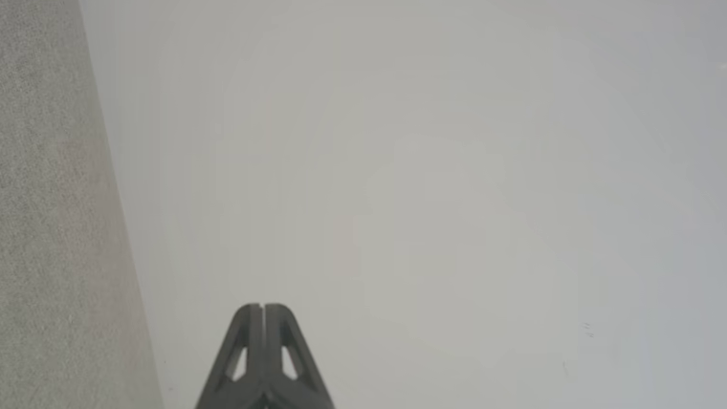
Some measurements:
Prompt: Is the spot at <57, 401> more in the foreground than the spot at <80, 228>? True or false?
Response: True

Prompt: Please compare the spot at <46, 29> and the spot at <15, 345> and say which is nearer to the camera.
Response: The spot at <15, 345>

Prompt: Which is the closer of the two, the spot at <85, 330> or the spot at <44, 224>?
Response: The spot at <44, 224>

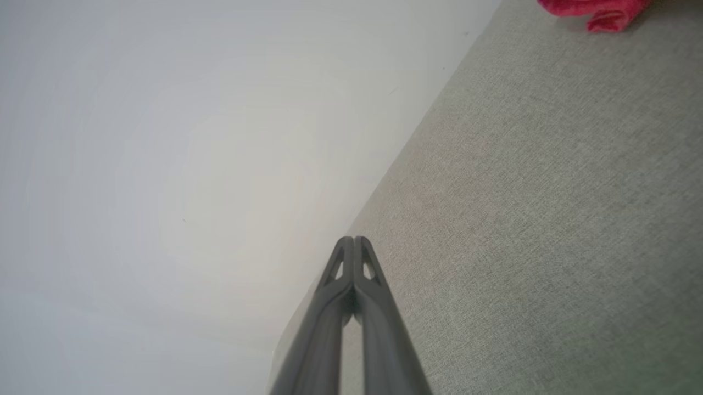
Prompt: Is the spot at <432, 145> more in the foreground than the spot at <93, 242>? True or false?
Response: True

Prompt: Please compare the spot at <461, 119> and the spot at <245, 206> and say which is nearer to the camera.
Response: The spot at <461, 119>

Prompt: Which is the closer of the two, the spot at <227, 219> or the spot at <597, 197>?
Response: The spot at <597, 197>

